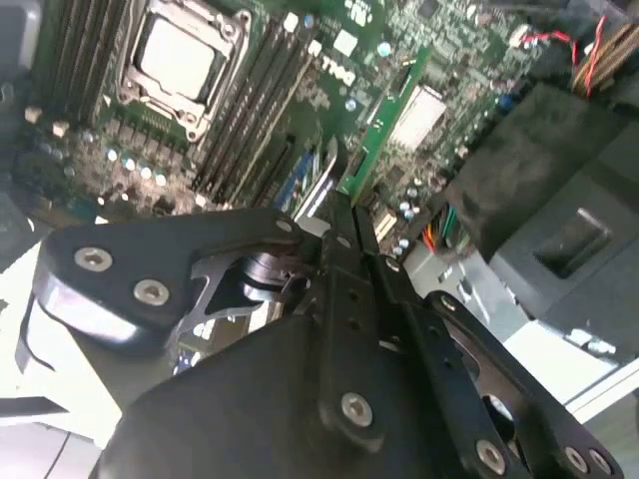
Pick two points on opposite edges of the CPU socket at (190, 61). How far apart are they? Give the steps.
Actual size: about 7.3 cm
Edge pixels: (131, 31), (231, 82)
Size in pixels = sqrt((231 - 131)^2 + (82 - 31)^2) = 112 px
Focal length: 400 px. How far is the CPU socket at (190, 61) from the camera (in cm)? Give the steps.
Distance from the camera = focal length * actual size / size in pixels = 400 * 7.3 / 112 = 26.1 cm
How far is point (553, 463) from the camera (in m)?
0.080
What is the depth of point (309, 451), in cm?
6.3
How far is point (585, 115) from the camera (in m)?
0.209
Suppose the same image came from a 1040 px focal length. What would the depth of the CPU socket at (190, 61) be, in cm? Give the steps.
Distance from the camera = focal length * actual size / size in pixels = 1040 * 7.3 / 112 = 67.8 cm
